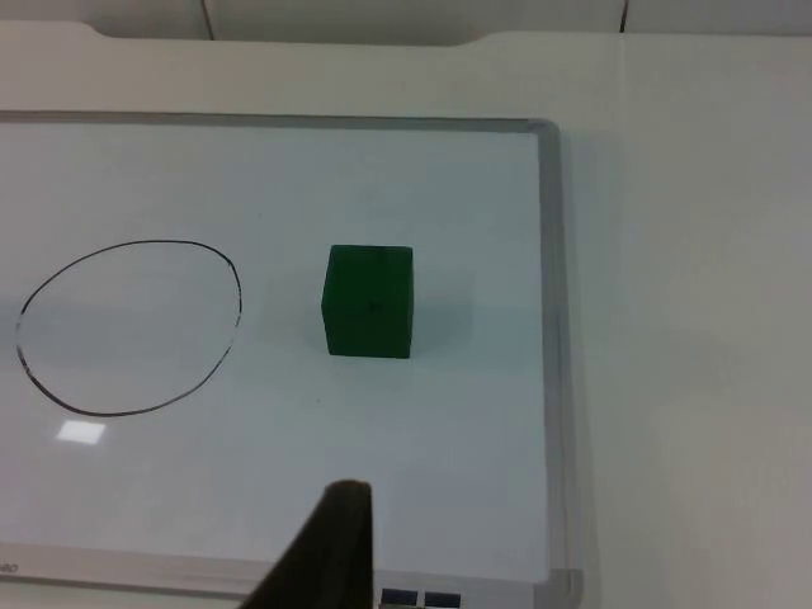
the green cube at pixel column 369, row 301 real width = 51 mm.
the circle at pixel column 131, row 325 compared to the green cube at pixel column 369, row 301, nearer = The green cube.
